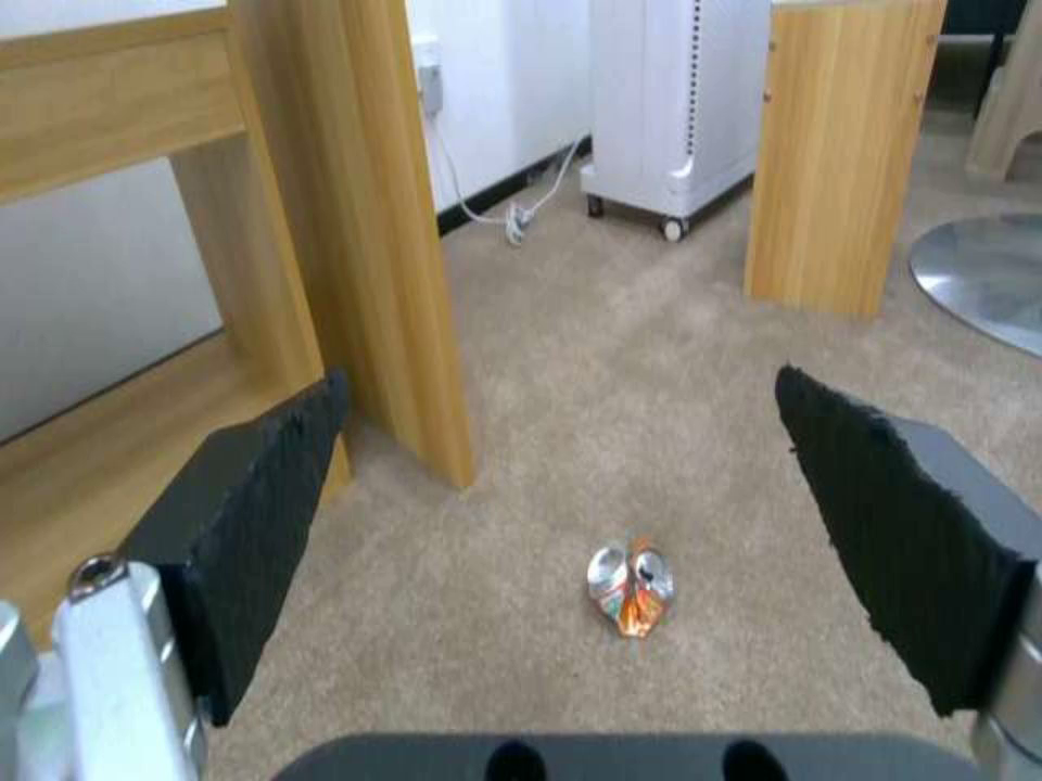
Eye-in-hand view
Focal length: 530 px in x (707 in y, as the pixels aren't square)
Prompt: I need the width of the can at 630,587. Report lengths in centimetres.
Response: 9.0 centimetres

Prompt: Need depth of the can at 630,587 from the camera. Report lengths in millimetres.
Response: 568 millimetres

